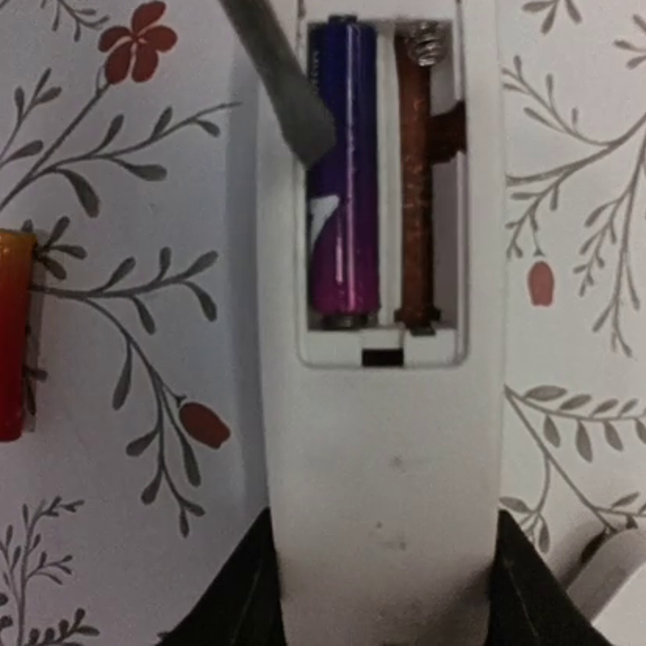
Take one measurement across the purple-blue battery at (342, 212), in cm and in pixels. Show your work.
True size ≈ 4.6 cm
Opposite edges: (340, 16), (344, 327)
Size in pixels = √((344 - 340)² + (327 - 16)²) = 311 px
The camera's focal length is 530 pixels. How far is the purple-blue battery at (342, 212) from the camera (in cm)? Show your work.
Distance = focal length · true size / size in pixels = 530 · 4.6 / 311 = 7.8 cm
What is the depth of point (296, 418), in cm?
7.3
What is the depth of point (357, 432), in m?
0.073
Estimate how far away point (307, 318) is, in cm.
7.4
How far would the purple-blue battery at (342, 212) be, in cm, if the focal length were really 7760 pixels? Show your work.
Distance = focal length · true size / size in pixels = 7760 · 4.6 / 311 = 114.8 cm
